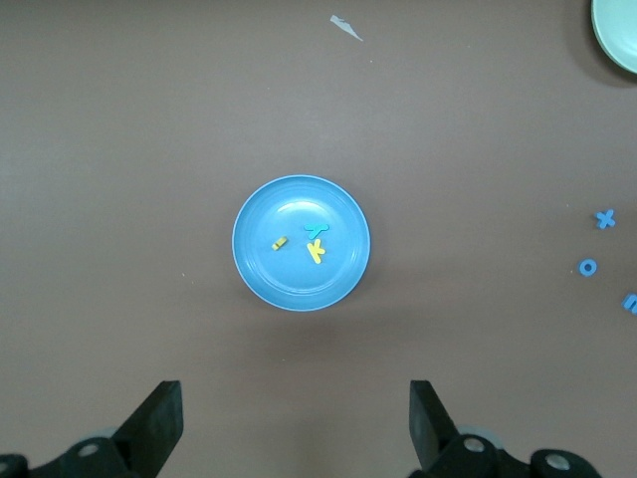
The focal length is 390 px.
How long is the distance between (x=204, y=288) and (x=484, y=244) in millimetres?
425

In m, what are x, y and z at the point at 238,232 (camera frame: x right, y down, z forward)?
(-0.120, -0.016, 0.557)

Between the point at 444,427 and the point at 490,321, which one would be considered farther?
the point at 490,321

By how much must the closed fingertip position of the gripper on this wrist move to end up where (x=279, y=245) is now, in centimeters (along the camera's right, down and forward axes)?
(-5.2, -5.9, 40.0)

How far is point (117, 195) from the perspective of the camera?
572mm

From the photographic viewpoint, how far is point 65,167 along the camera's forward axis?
0.569m

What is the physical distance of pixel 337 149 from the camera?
0.557 metres

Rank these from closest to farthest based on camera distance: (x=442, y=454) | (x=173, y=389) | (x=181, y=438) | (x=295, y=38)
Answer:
(x=442, y=454), (x=173, y=389), (x=295, y=38), (x=181, y=438)

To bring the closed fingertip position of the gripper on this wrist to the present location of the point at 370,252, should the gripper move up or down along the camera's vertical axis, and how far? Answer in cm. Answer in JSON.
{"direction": "up", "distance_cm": 4.9}

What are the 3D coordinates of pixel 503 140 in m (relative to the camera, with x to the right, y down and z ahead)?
(0.261, -0.147, 0.551)

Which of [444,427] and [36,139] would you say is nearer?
[444,427]

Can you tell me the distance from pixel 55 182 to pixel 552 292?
76.5 centimetres

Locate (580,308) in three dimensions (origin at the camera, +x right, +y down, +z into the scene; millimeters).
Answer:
(392, 98, 579)

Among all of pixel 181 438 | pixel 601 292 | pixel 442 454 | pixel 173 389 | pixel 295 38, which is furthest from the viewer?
pixel 181 438

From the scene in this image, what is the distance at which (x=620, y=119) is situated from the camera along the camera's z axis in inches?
21.41

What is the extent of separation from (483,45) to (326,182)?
0.291m

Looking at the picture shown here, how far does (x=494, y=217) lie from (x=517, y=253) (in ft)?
0.213

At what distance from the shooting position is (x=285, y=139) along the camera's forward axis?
557 millimetres

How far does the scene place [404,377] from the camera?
598 millimetres

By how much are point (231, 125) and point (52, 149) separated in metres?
0.270

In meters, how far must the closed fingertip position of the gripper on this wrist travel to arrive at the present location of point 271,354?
0.452

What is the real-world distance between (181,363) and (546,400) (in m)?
0.575

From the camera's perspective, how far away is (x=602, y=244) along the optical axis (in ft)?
1.858

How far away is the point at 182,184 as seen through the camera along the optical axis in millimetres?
568

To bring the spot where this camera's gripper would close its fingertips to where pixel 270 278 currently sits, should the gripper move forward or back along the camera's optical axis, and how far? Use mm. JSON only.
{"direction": "forward", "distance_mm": 409}

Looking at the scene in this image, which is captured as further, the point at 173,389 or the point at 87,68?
the point at 87,68

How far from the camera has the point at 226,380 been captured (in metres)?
0.605
